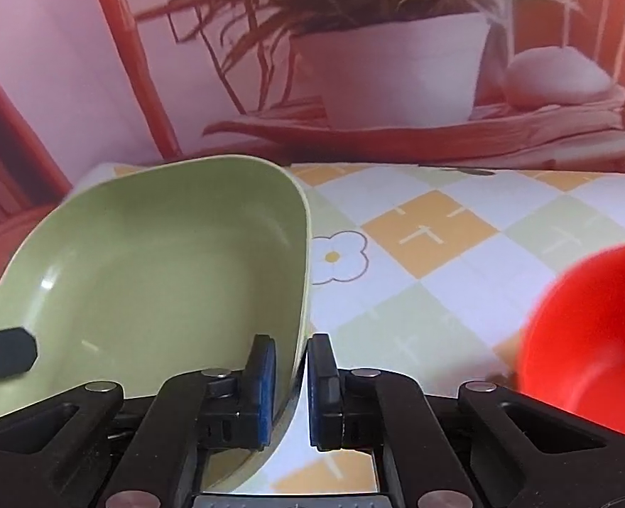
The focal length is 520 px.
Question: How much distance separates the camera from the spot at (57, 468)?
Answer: roughly 6.2 cm

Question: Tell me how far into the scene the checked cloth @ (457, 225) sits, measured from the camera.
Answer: roughly 29.2 cm

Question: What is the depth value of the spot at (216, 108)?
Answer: roughly 41.6 cm

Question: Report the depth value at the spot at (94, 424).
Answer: roughly 7.6 cm

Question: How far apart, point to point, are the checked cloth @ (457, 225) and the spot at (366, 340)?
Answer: roughly 8.9 cm

